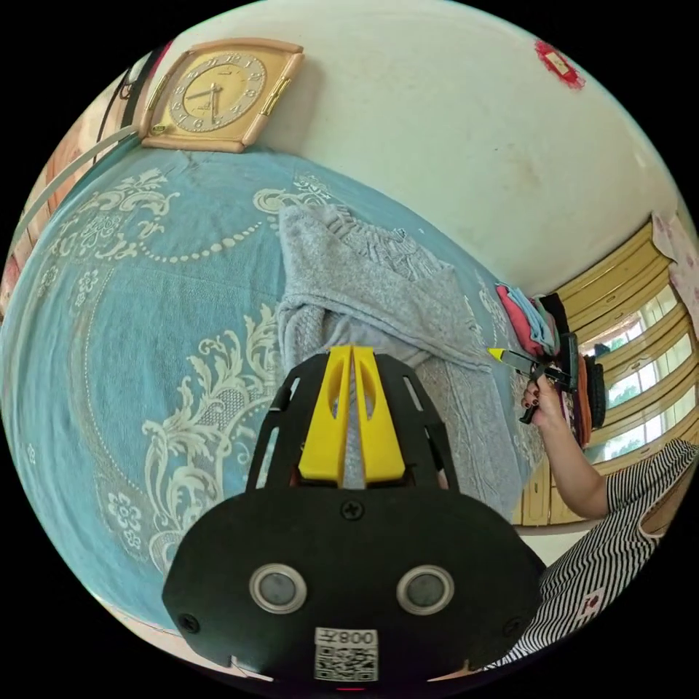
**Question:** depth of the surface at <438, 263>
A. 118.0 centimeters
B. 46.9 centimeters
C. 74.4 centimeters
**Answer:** C

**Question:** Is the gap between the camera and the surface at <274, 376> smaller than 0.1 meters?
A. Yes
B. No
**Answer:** B

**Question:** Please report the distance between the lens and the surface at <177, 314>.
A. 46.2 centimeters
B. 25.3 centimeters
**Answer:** B

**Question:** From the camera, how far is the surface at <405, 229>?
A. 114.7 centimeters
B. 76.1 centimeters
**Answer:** B

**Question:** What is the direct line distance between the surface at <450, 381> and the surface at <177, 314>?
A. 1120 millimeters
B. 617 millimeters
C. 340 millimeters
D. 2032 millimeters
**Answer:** B

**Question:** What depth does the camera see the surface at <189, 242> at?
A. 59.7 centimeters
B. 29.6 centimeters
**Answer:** B

